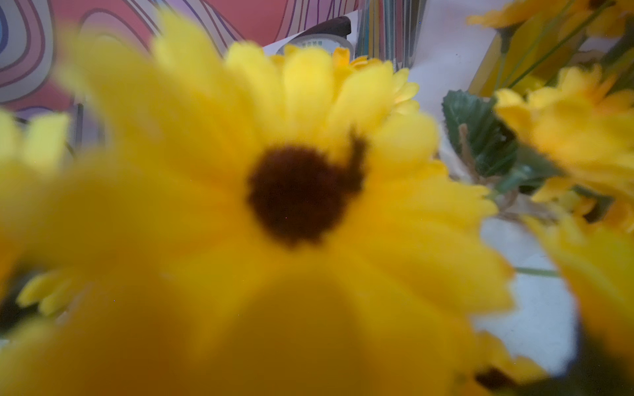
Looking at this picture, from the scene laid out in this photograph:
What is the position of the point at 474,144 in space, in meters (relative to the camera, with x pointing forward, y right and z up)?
(0.112, 0.085, 0.025)

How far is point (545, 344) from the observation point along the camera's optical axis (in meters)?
0.143

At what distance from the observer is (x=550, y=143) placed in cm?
8.1

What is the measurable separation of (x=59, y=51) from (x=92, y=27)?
56 mm

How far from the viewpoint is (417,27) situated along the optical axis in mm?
279

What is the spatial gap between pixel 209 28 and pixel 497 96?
0.451 meters

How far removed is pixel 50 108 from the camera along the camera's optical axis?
350 mm

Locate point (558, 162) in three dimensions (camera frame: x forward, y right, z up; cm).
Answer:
(8.1, 9.2, 1.2)

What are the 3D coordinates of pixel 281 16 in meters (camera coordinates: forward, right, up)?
(0.428, -0.048, 0.326)

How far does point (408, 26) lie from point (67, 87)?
504mm

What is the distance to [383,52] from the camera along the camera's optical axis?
0.293m

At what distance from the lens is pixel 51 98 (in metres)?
0.343

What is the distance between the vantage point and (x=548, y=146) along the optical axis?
0.081 meters

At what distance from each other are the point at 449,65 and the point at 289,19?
0.309 metres

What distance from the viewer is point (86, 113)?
1.129 feet

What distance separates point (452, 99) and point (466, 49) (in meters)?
0.299

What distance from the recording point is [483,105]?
0.348 feet
